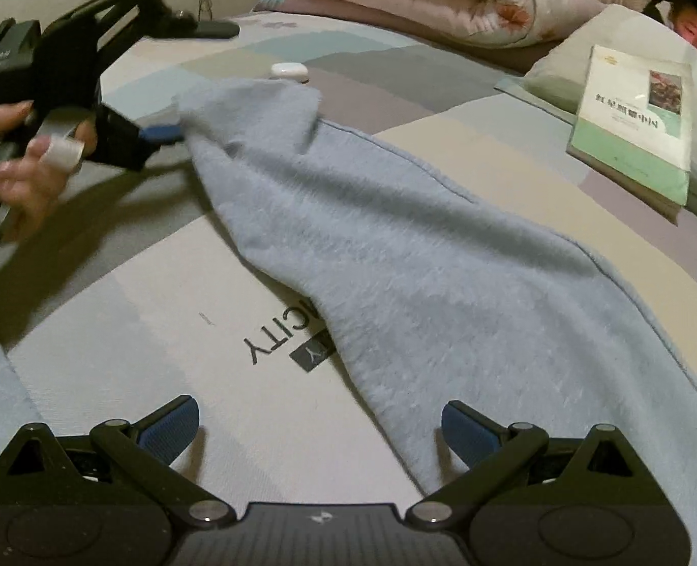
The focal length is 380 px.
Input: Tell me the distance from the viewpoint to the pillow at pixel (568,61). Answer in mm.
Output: 434 mm
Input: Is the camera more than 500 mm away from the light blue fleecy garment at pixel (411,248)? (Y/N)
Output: N
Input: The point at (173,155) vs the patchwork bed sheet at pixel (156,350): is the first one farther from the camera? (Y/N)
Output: Y
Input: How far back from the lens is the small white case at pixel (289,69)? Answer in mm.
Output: 420 mm
